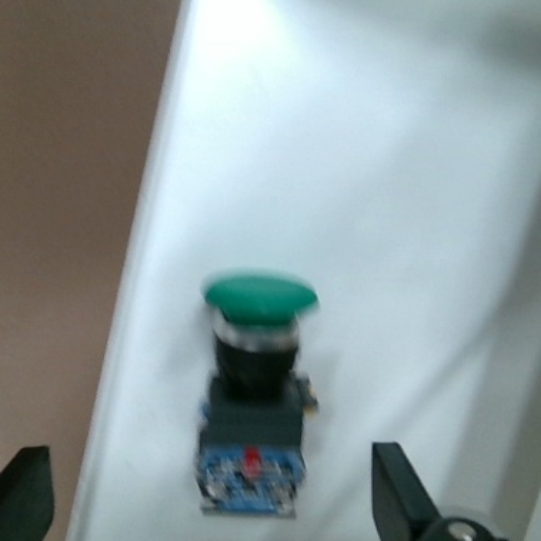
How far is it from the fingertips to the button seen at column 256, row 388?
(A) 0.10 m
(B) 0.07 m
(A) 0.10 m
